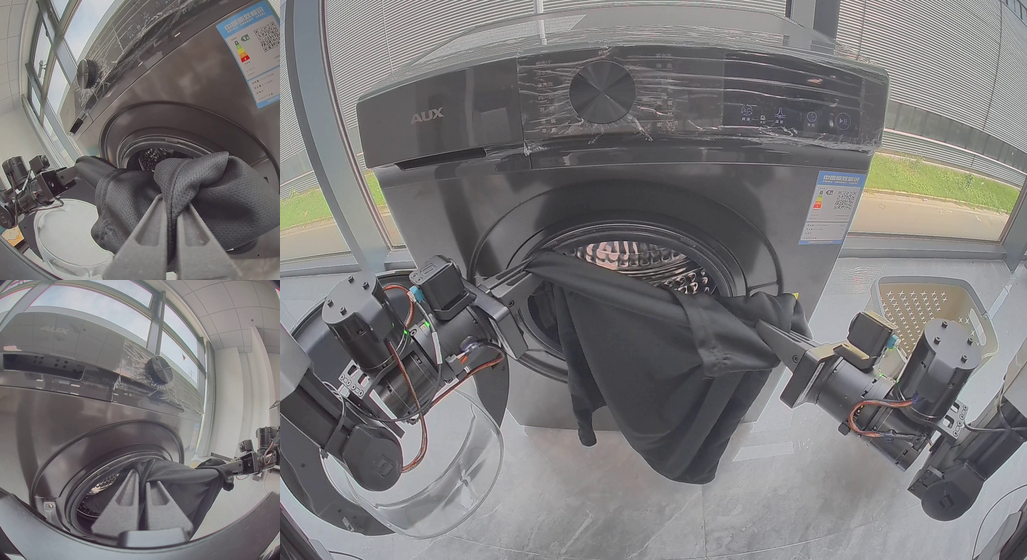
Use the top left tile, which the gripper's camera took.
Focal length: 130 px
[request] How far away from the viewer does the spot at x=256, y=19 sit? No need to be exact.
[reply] It's 7 centimetres away.
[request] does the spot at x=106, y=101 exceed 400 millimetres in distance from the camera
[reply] Nope
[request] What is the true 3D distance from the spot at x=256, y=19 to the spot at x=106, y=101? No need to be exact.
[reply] It comes to 27 centimetres.
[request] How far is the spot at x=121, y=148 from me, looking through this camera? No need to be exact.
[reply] 33 centimetres or so.
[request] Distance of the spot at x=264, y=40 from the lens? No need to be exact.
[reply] It's about 7 centimetres away.
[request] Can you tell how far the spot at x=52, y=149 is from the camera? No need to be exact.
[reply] 328 centimetres, roughly.
